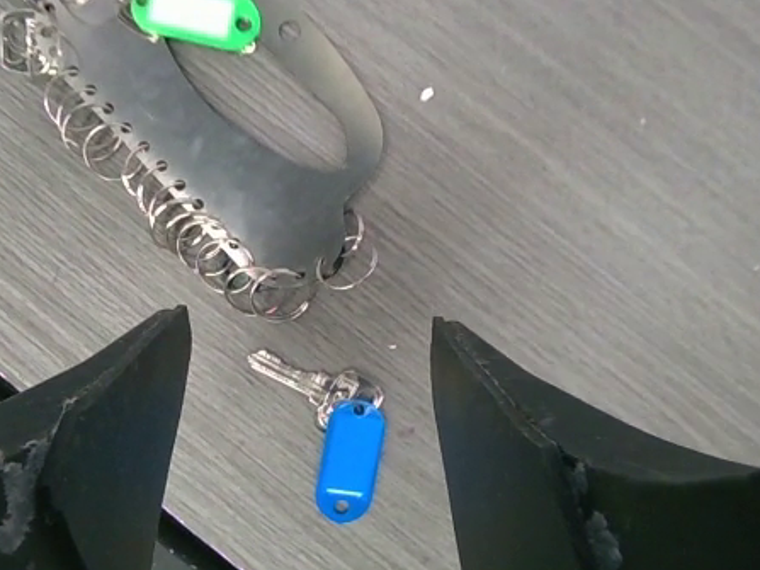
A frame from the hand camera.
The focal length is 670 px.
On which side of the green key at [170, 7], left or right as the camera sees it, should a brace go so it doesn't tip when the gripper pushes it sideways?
left
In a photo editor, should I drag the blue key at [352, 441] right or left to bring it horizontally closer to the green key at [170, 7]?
left
